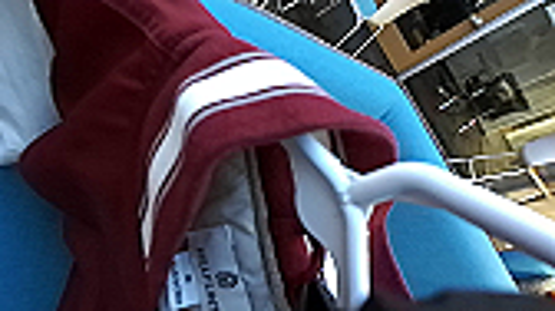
The point at x=361, y=100 is at a depth of 66 cm.
The estimated depth of the point at x=345, y=94 from the camera is 62 cm.
Going straight from the point at x=361, y=100 to the point at x=345, y=94 covers 7 cm.
